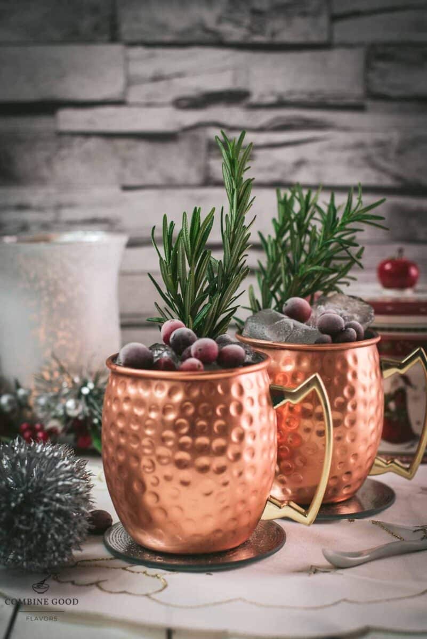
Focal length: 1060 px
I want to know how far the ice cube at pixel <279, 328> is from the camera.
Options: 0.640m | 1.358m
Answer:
0.640m
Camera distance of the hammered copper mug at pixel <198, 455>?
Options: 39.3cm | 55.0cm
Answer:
55.0cm
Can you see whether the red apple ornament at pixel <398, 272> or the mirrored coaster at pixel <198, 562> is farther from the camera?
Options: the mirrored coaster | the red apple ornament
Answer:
the red apple ornament
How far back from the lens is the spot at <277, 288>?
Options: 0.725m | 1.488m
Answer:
0.725m
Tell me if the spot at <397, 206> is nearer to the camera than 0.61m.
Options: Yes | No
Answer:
No
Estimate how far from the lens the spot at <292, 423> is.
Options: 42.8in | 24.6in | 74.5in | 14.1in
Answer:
24.6in
